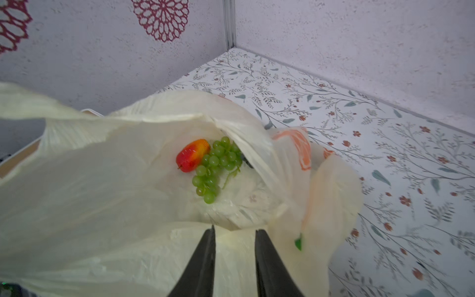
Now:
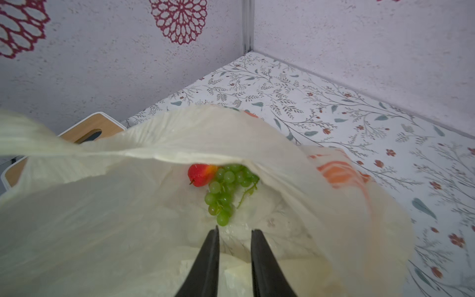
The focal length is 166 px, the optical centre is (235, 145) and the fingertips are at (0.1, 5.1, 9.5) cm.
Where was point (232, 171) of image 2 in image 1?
[217, 156]
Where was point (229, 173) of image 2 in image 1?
[214, 158]
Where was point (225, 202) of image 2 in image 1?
[211, 184]
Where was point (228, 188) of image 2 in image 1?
[214, 171]
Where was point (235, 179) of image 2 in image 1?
[219, 163]
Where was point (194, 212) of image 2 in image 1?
[183, 195]
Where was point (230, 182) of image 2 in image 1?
[215, 165]
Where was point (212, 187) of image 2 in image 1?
[199, 170]
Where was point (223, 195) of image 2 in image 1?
[209, 177]
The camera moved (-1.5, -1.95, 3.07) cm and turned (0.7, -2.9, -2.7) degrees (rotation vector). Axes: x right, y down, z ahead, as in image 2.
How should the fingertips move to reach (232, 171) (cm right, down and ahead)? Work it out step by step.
In image 1: (217, 156)
Lens distortion: small, but non-square pixels can throw off triangulation
Depth by eye ≈ 28.1 cm
Right of the camera ≈ -0.4 cm
Down from the camera ≈ 4.1 cm
From the fingertips = (right, down, depth) − fingertips = (-0.4, 4.1, 28.1) − (0.1, 5.1, 9.5) = (-0.5, -1.0, 18.6) cm
Between the fingers? no
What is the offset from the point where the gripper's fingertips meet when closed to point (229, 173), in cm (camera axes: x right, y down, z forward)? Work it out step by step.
In image 1: (214, 158)
Lens distortion: small
Corrected for the turn = (214, 158) rotated by (-0.7, 2.9, 2.7) degrees = (222, 159)
Shift in y = 159 − 173 = -14 px
Pixels from centre = 159 − 145 = 14 px
Depth = (focal length × move down − pixels from centre × move ahead) / shift = (166 × (-1.95) − 14 × 3.07) / (-14) = (-323.7 − 42.98) / (-14) = -366.68 / (-14) = 26.2 cm
Right of the camera ≈ -0.9 cm
Down from the camera ≈ 4.1 cm
From the fingertips = (right, down, depth) − fingertips = (-0.9, 4.1, 26.2) − (0.1, 5.1, 9.5) = (-1.0, -1.0, 16.7) cm
Between the fingers? no
